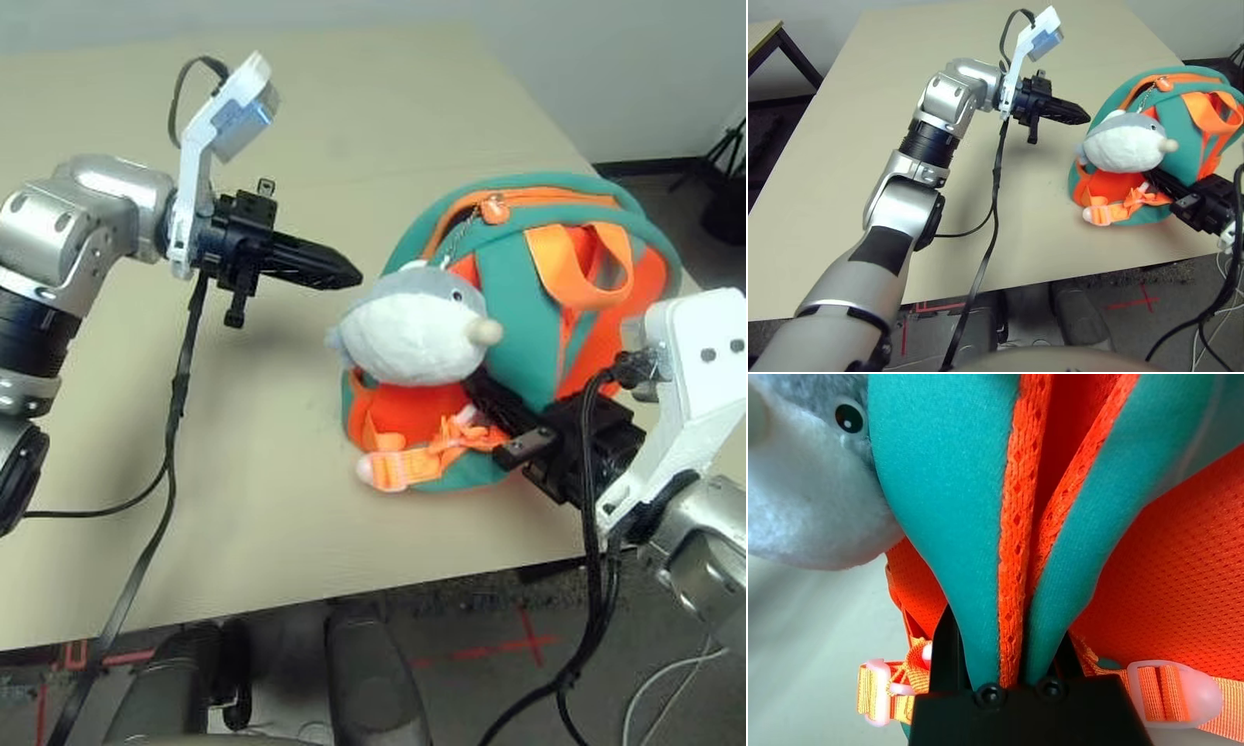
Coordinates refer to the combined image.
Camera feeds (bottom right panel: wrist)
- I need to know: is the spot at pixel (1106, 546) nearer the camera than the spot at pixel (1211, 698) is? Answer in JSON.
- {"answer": true}
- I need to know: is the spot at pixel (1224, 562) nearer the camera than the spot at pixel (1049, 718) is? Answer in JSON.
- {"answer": false}
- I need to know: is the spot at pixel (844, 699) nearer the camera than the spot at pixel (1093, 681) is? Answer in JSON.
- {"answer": false}
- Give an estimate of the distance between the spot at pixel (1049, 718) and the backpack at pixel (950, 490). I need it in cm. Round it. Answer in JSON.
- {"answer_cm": 5}
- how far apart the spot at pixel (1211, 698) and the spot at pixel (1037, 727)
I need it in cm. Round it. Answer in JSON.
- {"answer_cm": 9}
